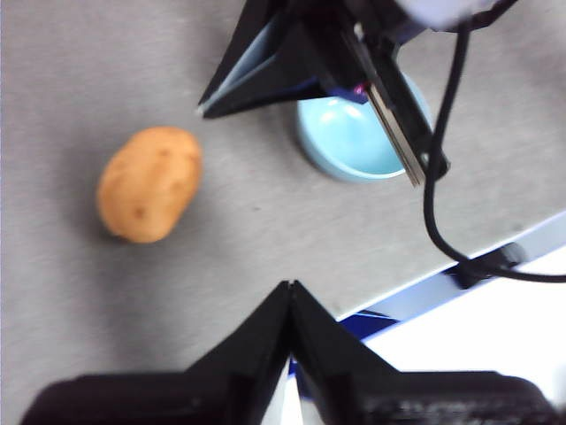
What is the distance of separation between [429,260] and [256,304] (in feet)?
0.552

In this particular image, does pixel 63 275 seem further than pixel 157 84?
No

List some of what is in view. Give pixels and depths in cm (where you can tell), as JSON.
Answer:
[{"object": "black cable", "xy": [433, 177]}, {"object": "orange-brown potato", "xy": [149, 183], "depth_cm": 27.6}, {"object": "blue bowl", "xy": [354, 142], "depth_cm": 39.8}]

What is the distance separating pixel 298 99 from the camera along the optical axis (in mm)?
238

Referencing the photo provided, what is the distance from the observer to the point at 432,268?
0.377 metres

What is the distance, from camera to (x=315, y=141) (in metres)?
0.345

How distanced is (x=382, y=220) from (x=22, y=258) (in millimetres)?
298

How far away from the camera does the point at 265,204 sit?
0.356 metres

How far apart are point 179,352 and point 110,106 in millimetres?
214

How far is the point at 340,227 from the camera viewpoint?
36.8cm

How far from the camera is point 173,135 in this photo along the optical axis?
29.7 cm

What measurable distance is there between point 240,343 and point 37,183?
0.297 metres

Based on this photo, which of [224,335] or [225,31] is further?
[225,31]

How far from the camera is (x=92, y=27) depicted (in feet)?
1.203

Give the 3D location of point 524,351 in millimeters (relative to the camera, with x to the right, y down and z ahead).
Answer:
(216, 128, 371)

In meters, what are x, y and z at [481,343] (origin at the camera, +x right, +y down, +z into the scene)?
(0.172, 0.117, 0.362)

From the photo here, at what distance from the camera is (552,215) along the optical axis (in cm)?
43.0

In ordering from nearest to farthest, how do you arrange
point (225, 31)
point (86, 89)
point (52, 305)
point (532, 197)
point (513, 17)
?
1. point (52, 305)
2. point (86, 89)
3. point (225, 31)
4. point (532, 197)
5. point (513, 17)
